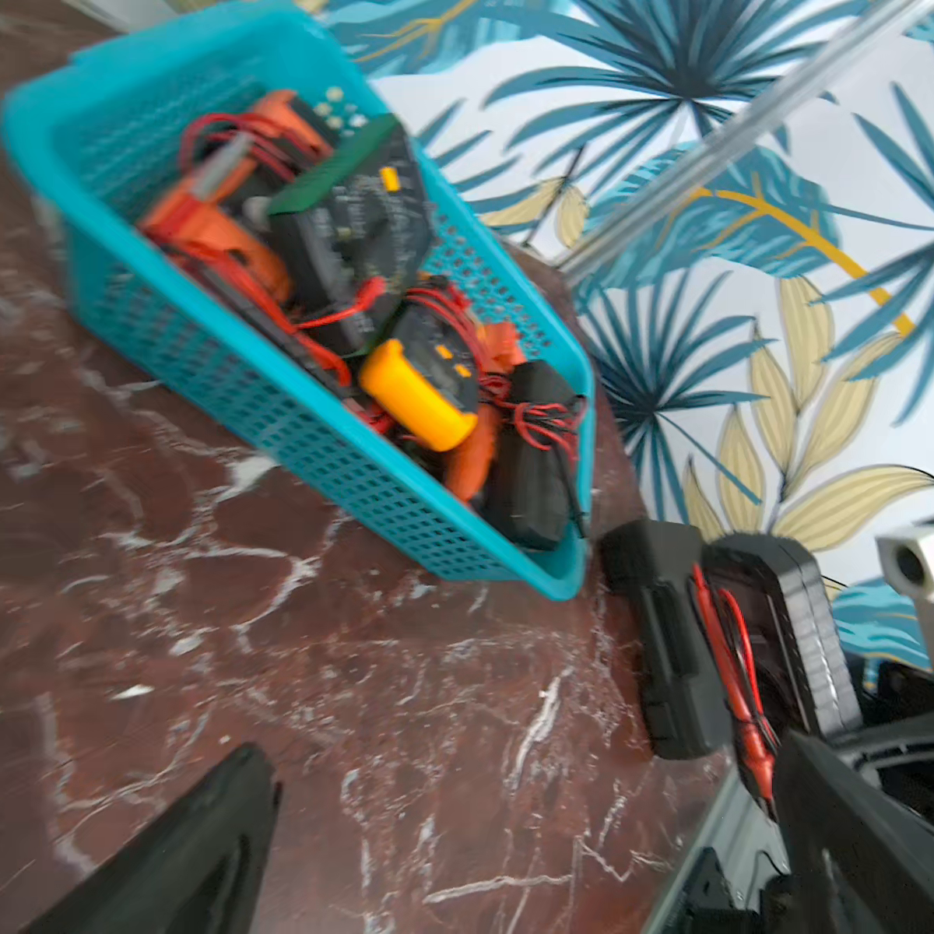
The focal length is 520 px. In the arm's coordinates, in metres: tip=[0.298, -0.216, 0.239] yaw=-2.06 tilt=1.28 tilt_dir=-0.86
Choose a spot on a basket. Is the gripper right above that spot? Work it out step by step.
Basket: at (94, 121)
Where the gripper would land: (93, 824)
Offset right in the image ≈ -0.123 m
Offset up in the image ≈ 0.225 m
Image right, in the arm's axes = (cos(yaw), sin(yaw)) = (cos(-2.06), sin(-2.06)) = (-0.470, -0.883)
Image up, in the arm's axes = (-sin(yaw), cos(yaw)) = (0.883, -0.470)
Move = offset right * image right + offset up * image up = -0.123 * (-0.470, -0.883) + 0.225 * (0.883, -0.470) = (0.256, 0.003) m
New position = tip + move = (0.298, -0.216) + (0.256, 0.003) = (0.554, -0.213) m
Distance to move = sqrt(0.256^2 + 0.003^2) = 0.256 m
Lined up (within 0.02 m)? 0.256 >= 0.02, so no
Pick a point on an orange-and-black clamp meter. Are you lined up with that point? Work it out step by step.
Orange-and-black clamp meter: at (421, 377)
Where the gripper would land: (93, 824)
Offset right in the image ≈ 0.045 m
Offset up in the image ≈ 0.198 m
Image right, in the arm's axes = (cos(yaw), sin(yaw)) = (cos(-2.06), sin(-2.06)) = (-0.470, -0.883)
Image up, in the arm's axes = (-sin(yaw), cos(yaw)) = (0.883, -0.470)
Move = offset right * image right + offset up * image up = 0.045 * (-0.470, -0.883) + 0.198 * (0.883, -0.470) = (0.154, -0.133) m
New position = tip + move = (0.298, -0.216) + (0.154, -0.133) = (0.452, -0.349) m
Distance to move = sqrt(0.154^2 + (-0.133)^2) = 0.203 m
Lined up (within 0.02 m)? 0.203 >= 0.02, so no
